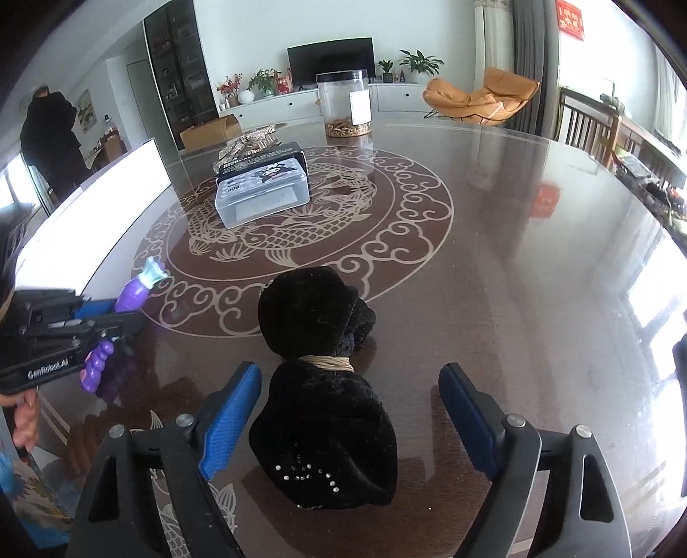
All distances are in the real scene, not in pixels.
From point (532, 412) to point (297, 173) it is 10 inches.
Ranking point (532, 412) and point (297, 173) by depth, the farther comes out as point (297, 173).
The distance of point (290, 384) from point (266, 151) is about 12 inches.
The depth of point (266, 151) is 11 inches.
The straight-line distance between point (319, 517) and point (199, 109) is 154 inches.
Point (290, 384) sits 4 inches from the camera.
